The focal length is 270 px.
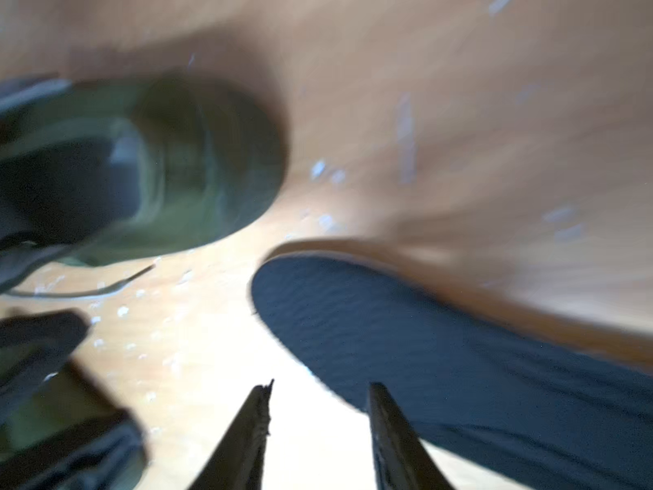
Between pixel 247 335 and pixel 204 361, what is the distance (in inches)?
2.08

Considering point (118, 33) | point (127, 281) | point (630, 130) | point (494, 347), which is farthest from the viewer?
point (127, 281)

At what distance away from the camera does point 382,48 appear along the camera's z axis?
0.363 ft

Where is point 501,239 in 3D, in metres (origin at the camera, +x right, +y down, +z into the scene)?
(0.068, -0.002, 0.112)

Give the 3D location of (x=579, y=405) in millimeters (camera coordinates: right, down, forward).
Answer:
(99, 59, 115)

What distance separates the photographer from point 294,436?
0.180 m

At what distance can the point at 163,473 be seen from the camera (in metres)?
0.265

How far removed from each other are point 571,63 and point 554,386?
111 millimetres

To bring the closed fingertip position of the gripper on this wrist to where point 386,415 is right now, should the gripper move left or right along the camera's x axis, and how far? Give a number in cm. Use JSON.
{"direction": "right", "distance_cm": 2.2}

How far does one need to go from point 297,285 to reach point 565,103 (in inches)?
4.99

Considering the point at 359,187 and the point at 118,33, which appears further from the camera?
the point at 118,33

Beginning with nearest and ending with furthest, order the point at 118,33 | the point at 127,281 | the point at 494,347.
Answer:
the point at 494,347
the point at 118,33
the point at 127,281

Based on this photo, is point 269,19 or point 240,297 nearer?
point 269,19

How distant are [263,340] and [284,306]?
31 mm

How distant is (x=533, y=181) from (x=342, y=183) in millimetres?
72

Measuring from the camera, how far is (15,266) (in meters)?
0.098

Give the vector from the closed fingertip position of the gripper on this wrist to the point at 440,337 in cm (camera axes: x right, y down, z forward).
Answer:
(5.7, -1.1, 3.3)

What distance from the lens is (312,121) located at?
0.418 feet

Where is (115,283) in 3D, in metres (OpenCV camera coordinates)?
(-0.176, 0.030, 0.218)

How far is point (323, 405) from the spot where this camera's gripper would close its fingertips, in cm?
8.0

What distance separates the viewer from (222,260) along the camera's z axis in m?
0.168

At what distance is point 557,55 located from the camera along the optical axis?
0.094m

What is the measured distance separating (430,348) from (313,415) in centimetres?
8.6

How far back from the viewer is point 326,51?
0.388ft

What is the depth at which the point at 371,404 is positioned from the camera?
8.7 cm

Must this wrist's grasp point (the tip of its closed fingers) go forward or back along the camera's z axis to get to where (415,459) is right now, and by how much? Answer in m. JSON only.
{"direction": "back", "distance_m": 0.034}

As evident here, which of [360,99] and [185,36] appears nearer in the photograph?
[360,99]
